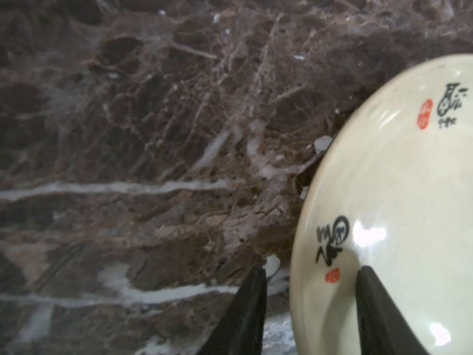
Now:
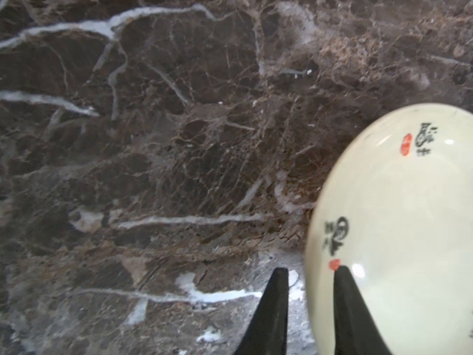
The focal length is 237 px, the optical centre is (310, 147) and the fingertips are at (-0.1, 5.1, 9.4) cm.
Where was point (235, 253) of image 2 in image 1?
[190, 235]
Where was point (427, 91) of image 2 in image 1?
[450, 24]
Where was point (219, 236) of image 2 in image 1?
[166, 211]
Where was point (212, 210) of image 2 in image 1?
[153, 174]
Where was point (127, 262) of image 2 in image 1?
[14, 252]
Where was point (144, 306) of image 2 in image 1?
[48, 314]
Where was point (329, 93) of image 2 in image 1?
[325, 13]
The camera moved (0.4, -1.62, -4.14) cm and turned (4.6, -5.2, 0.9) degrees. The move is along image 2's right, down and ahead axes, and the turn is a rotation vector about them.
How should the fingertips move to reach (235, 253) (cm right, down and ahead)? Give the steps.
Match in image 1: (190, 235)
Lens distortion: small
Corrected for the turn = (190, 235) rotated by (-4.6, 5.2, -0.9) degrees = (214, 255)
Parallax in x = 214 − 235 = -21 px
Pixels from centre = 214 − 310 = -96 px
Depth = (focal length × move right − pixels from centre × move ahead) / parallax = (237 × 0.4 − (-96) × (-4.14)) / (-21) = (94.8 − 397.44) / (-21) = -302.64 / (-21) = 14.4 cm
Right of the camera ≈ -4.6 cm
Down from the camera ≈ 6.0 cm
From the fingertips = (right, down, depth) − fingertips = (-4.6, 6.0, 14.4) − (-0.1, 5.1, 9.4) = (-4.5, 0.9, 5.0) cm
Between the fingers? no
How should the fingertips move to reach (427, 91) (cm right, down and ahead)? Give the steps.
Match in image 1: (450, 24)
Lens distortion: small
Corrected for the turn = (450, 24) rotated by (-4.6, 5.2, -0.9) degrees = (473, 39)
Parallax in y = 39 − 91 = -52 px
Pixels from centre = 39 − 147 = -108 px
Depth = (focal length × move down − pixels from centre × move ahead) / parallax = (237 × (-1.62) − (-108) × (-4.14)) / (-52) = (-383.94 − 447.12) / (-52) = -831.06 / (-52) = 16.0 cm
Right of the camera ≈ 7.9 cm
Down from the camera ≈ -3.5 cm
From the fingertips = (right, down, depth) − fingertips = (7.9, -3.5, 16.0) − (-0.1, 5.1, 9.4) = (8.0, -8.6, 6.6) cm
Between the fingers? no
